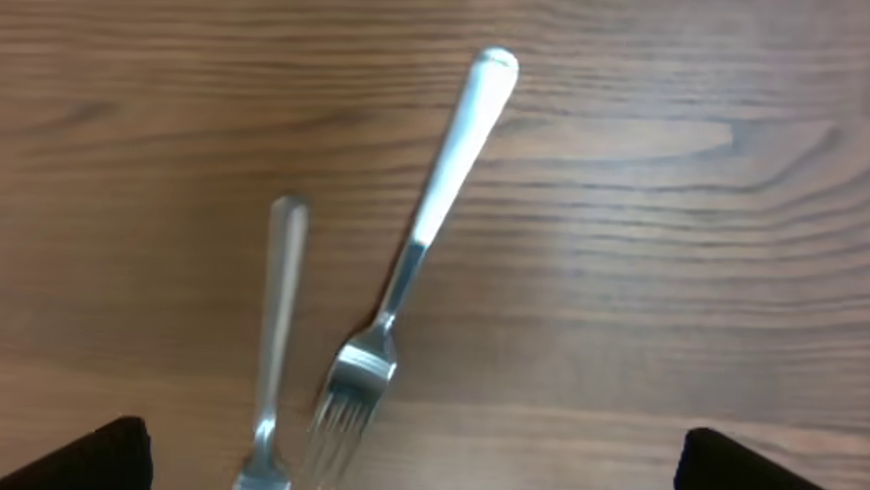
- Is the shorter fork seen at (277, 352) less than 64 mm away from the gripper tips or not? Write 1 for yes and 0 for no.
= 0
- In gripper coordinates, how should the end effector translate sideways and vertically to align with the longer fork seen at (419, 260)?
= right 2 mm / down 31 mm
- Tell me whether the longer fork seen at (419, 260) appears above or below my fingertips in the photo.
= above
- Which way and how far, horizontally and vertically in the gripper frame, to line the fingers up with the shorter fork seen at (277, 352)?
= left 61 mm / down 73 mm
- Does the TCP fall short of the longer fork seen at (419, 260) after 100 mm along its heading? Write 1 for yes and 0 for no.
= 1
